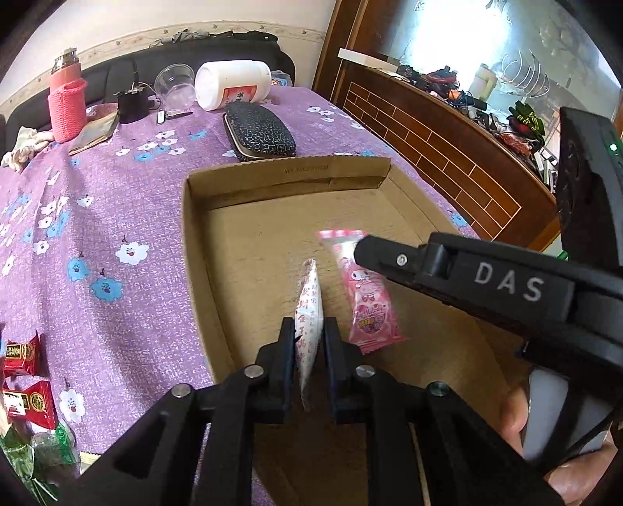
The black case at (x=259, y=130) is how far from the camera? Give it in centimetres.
21.7 centimetres
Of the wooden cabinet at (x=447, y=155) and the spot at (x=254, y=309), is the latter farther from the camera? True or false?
false
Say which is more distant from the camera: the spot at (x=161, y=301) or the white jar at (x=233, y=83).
the white jar at (x=233, y=83)
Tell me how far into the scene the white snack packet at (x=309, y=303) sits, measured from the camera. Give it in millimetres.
117 millimetres
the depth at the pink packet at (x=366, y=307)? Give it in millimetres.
137 millimetres
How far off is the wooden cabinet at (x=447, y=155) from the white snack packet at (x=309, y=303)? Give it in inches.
32.5 inches
